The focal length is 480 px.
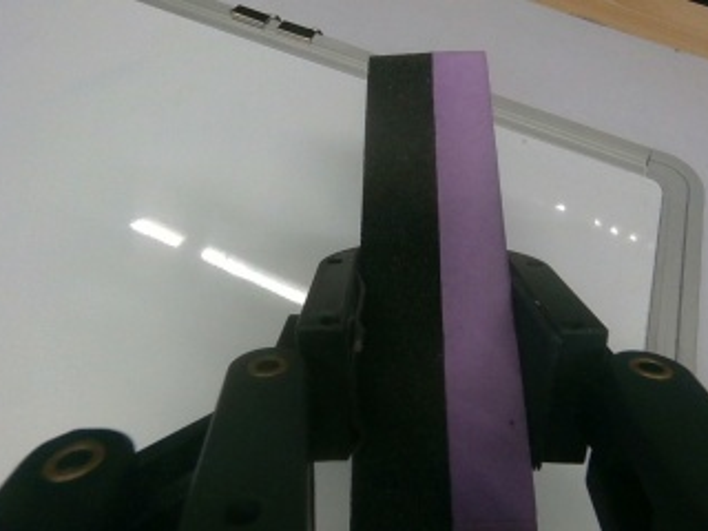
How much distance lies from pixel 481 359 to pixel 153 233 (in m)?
0.140

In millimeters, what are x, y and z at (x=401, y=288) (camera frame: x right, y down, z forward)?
(9, 4, 92)

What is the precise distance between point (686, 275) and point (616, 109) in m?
0.101

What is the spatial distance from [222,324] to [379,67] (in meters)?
0.098

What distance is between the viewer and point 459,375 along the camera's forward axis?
8.3 centimetres

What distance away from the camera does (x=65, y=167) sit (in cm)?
19.5

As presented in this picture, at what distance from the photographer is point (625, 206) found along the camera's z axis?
199mm

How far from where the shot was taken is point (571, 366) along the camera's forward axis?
2.79 inches

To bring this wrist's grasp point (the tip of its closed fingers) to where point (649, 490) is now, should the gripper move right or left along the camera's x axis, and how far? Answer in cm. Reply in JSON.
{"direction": "right", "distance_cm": 1.8}

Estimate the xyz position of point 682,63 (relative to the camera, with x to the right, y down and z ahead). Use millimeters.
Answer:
(188, -116, 262)

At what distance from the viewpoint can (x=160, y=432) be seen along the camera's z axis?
5.90 inches

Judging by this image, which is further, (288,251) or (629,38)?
(629,38)

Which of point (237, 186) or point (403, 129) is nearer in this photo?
point (403, 129)

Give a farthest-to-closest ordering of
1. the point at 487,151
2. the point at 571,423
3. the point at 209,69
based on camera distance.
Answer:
the point at 209,69
the point at 487,151
the point at 571,423

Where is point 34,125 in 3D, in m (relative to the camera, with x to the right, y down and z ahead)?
(-0.131, -0.058, 0.204)

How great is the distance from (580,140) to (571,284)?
7.7 centimetres

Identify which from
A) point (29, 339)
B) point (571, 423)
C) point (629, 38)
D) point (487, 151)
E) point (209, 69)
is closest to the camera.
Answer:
point (571, 423)

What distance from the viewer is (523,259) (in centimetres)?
9.7

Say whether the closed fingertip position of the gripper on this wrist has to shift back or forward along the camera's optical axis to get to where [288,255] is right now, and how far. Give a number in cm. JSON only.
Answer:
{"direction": "forward", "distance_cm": 6.9}

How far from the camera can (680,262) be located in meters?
0.185

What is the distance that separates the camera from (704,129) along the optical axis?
236mm

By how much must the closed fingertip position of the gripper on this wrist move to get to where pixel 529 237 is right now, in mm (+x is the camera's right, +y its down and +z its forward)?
(56, -20, 78)

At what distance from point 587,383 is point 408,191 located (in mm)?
52

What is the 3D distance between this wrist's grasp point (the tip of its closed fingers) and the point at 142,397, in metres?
0.098

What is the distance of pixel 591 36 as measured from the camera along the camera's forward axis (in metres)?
0.269

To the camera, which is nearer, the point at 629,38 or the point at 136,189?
the point at 136,189

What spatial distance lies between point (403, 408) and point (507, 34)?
250 millimetres
